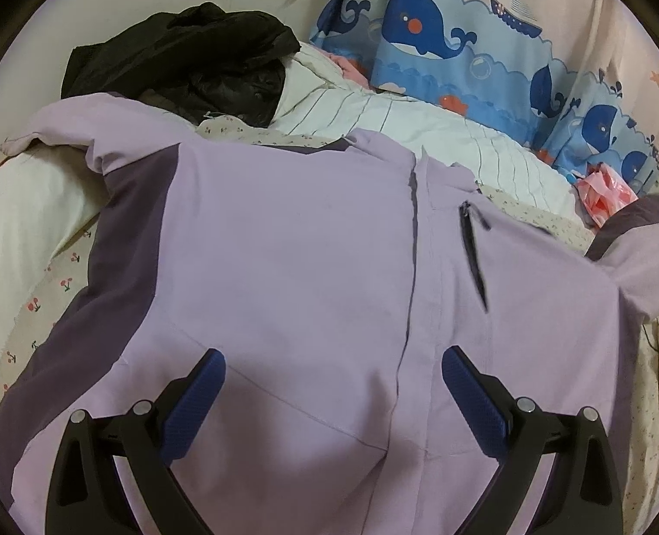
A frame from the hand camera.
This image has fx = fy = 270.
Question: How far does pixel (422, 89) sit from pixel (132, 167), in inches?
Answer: 33 in

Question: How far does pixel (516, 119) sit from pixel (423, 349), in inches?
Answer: 38 in

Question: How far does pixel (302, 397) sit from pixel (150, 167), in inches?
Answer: 7 in

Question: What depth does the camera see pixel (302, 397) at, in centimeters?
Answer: 13 cm

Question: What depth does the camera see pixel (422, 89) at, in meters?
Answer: 0.66 m

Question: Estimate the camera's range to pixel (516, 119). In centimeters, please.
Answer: 65 cm

